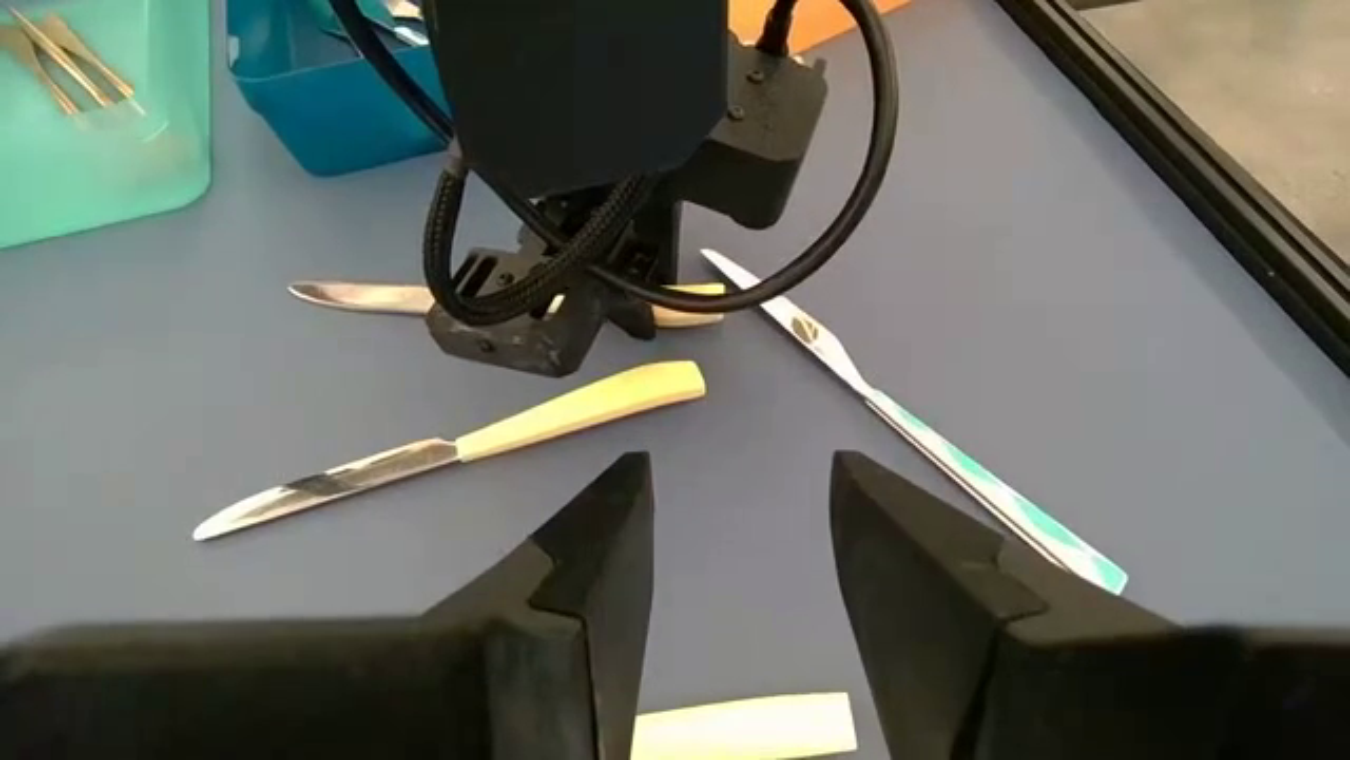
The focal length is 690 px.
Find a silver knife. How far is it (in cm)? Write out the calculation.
Location: (654, 387)
Edge pixels: (216, 513), (699, 373)
Size in the image = √((699 − 216)² + (513 − 373)²) = 503 px
Physical size ≈ 20.9 cm
Depth = focal length × physical size ÷ size in the image = 690 × 20.9 ÷ 503 = 28.7 cm
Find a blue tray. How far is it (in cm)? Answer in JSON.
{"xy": [344, 125], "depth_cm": 35.8}
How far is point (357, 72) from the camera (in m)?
0.334
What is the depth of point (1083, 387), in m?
0.312
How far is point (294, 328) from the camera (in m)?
0.330
